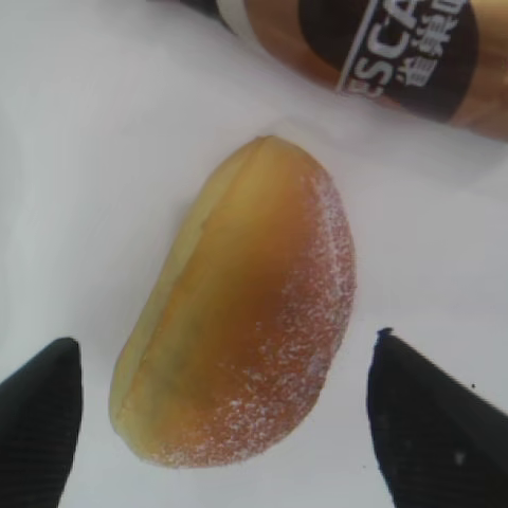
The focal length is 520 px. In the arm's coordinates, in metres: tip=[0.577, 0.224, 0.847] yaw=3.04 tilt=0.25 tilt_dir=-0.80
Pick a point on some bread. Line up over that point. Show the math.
Bread: at (240, 319)
Spot straight below the gripper: (237, 337)
Error right in the picture ≈ 0.000 m
Error up in the picture ≈ 0.005 m
Picture right, in the arm's axes = (cos(yaw), sin(yaw)) = (cos(3.04), sin(3.04)) = (-0.995, 0.101)
Picture up, in the arm's axes = (-sin(yaw), cos(yaw)) = (-0.101, -0.995)
Move = error right · picture right + error up · picture up = 0.000 · (-0.995, 0.101) + 0.005 · (-0.101, -0.995) = (-0.001, -0.005) m
New position = tip + move = (0.577, 0.224) + (-0.001, -0.005) = (0.576, 0.219) m
Distance to move = √((-0.001)² + (-0.005)²) = 0.005 m
Lined up already (within 0.02 m)? 0.005 < 0.02, so yes
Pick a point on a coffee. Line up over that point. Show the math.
Coffee: at (404, 54)
Spot straight below the gripper: (237, 337)
Error right in the picture ≈ 0.038 m
Error up in the picture ≈ 0.073 m
Picture right, in the arm's axes = (cos(yaw), sin(yaw)) = (cos(3.04), sin(3.04)) = (-0.995, 0.101)
Picture up, in the arm's axes = (-sin(yaw), cos(yaw)) = (-0.101, -0.995)
Move = error right · picture right + error up · picture up = 0.038 · (-0.995, 0.101) + 0.073 · (-0.101, -0.995) = (-0.045, -0.069) m
New position = tip + move = (0.577, 0.224) + (-0.045, -0.069) = (0.532, 0.155) m
Distance to move = √((-0.045)² + (-0.069)²) = 0.082 m
Lined up already (within 0.02 m)? 0.082 ≥ 0.02, so no
